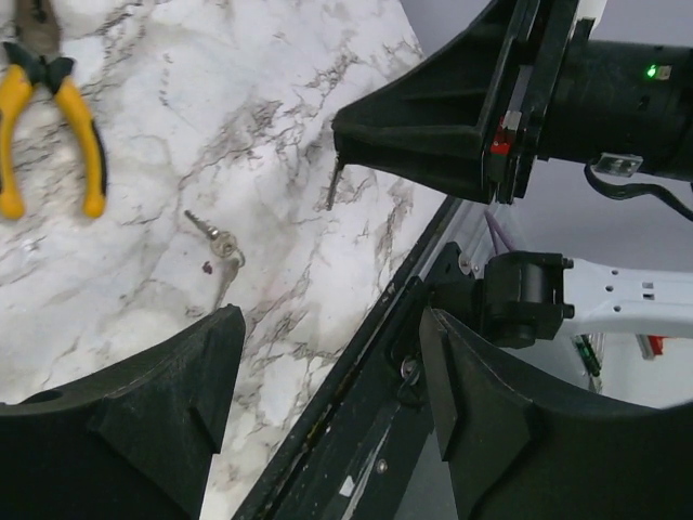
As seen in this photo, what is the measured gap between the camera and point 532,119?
181mm

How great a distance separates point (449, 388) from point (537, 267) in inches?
12.53

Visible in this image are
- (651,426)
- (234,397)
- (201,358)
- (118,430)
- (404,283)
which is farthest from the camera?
(404,283)

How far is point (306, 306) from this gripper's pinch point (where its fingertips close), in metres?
0.220

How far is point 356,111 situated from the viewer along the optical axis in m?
0.221

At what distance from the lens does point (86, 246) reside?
0.824 feet

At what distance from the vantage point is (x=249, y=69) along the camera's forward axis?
1.178ft

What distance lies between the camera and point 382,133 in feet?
0.694

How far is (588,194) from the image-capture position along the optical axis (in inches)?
24.85

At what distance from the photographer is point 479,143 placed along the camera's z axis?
18.7cm

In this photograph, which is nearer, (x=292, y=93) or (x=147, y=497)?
(x=147, y=497)

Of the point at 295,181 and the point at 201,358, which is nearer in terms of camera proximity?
the point at 201,358

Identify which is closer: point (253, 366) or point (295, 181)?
point (253, 366)

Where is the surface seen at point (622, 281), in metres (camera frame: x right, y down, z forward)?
(0.240, 0.014, 0.371)

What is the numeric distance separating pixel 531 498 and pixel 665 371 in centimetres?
272.9

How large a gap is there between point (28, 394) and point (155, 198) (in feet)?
0.445

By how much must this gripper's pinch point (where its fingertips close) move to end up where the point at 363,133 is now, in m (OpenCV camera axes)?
(0.013, -0.086, 0.066)

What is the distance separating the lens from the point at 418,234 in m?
0.505

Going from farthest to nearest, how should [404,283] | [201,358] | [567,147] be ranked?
[404,283] → [567,147] → [201,358]

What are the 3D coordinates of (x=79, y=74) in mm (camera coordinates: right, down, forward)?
(-169, -119, 262)

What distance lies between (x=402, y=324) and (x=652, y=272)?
0.766 ft

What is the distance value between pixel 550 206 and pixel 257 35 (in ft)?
1.680

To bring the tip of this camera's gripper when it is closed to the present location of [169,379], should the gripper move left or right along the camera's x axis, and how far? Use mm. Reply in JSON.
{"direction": "left", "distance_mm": 32}

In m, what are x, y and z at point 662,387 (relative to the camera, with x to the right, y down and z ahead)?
(1.624, 0.635, 2.185)

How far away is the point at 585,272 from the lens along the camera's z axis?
381mm

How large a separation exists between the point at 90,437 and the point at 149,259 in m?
0.234

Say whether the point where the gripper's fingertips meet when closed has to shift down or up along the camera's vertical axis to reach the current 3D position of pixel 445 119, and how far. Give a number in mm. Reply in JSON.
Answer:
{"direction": "up", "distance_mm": 90}
